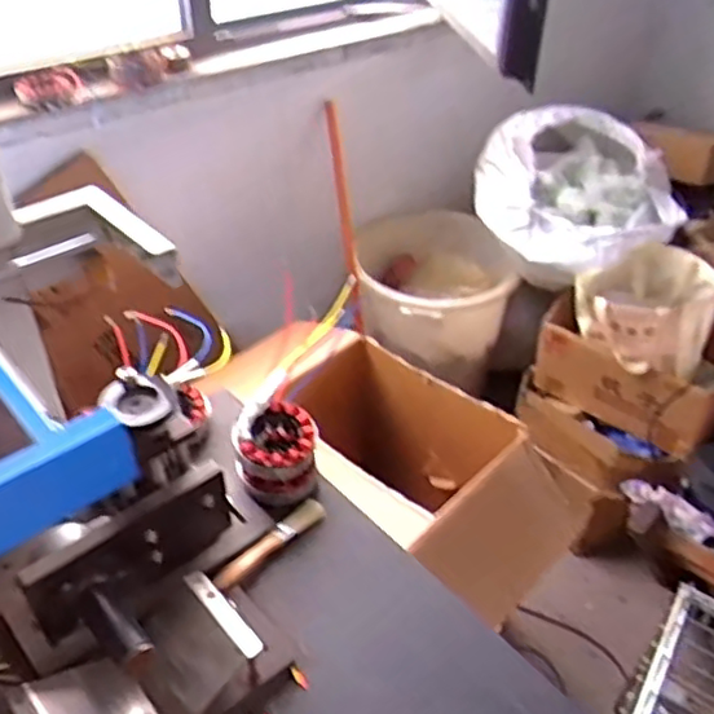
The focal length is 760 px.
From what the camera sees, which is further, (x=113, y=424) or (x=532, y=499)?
(x=532, y=499)

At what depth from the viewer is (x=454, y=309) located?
5.327 ft

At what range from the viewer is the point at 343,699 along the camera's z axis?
677 mm

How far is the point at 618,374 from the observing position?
153.4 cm

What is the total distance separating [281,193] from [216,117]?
0.230m

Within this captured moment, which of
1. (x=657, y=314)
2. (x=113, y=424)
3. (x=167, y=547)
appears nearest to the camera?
(x=113, y=424)

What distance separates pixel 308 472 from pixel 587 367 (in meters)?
0.930

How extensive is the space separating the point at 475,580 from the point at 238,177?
1.051 metres

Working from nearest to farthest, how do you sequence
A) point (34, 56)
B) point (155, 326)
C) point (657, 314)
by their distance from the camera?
point (155, 326)
point (657, 314)
point (34, 56)

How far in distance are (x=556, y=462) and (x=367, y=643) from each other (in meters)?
1.011

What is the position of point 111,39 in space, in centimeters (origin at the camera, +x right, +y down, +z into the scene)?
(-50.3, -65.1, 154.9)

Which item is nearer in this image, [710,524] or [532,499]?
[710,524]

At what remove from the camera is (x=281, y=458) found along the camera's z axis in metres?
0.798

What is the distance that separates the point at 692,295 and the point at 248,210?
92.5 cm

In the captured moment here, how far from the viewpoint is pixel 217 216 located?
1635mm

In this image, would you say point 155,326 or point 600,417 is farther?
point 600,417

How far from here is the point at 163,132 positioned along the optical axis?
4.837 ft

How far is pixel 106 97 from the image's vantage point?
54.47 inches

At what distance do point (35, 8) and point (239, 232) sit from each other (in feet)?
1.975

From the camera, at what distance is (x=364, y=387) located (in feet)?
5.068

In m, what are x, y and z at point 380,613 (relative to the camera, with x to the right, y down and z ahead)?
(0.024, 0.252, 0.742)

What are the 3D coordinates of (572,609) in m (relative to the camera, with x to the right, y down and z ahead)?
(0.481, 0.565, 1.687)

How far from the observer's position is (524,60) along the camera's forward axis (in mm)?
1353
